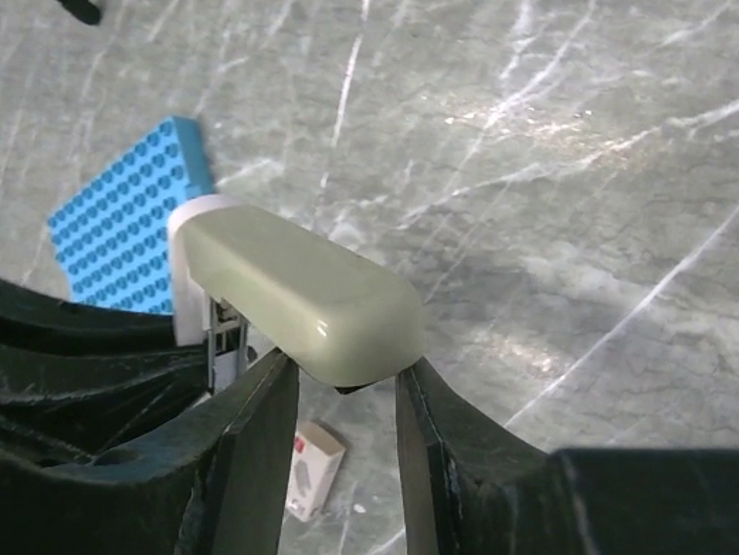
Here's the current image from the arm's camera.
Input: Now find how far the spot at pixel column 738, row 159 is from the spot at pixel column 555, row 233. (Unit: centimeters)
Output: Close to 7.4cm.
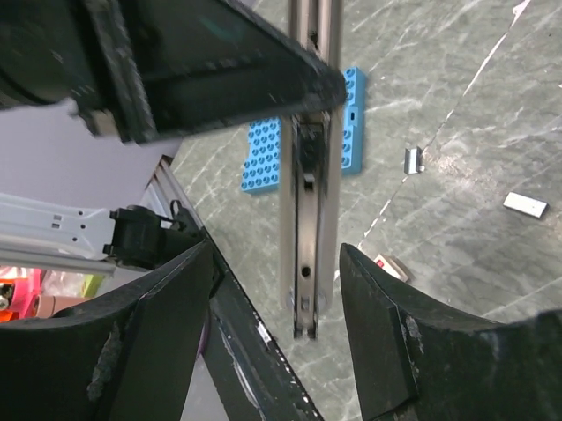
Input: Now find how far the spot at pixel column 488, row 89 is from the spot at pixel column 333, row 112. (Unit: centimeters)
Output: Close to 23.0cm.
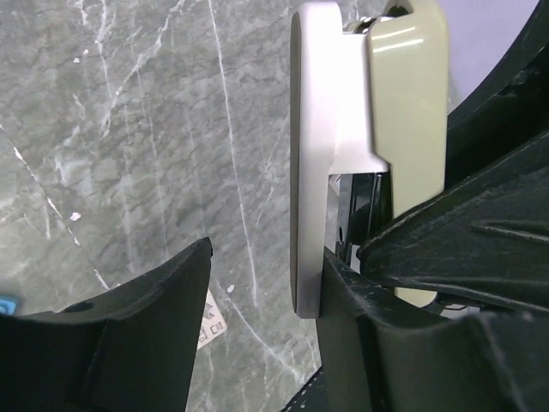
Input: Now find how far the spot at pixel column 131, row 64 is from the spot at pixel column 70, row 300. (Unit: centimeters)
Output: Close to 19.4cm.
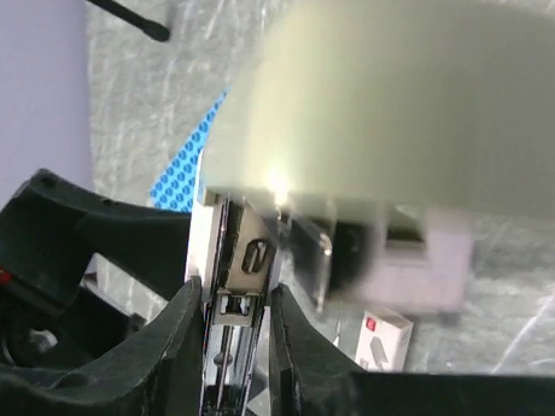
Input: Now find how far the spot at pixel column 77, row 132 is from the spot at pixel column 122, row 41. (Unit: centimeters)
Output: Close to 20.3cm.
